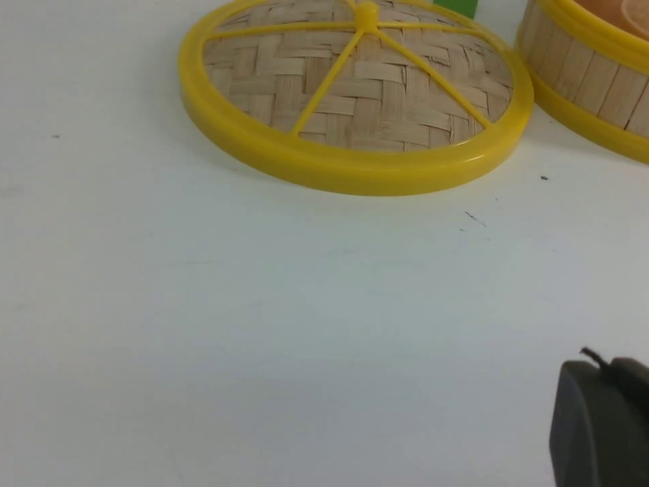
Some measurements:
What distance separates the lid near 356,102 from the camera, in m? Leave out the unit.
0.37
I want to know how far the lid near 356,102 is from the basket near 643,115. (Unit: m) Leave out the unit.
0.19
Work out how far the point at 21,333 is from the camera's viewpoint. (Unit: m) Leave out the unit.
0.26
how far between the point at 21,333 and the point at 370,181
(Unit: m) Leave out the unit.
0.19
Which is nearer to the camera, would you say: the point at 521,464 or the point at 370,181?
point at 521,464
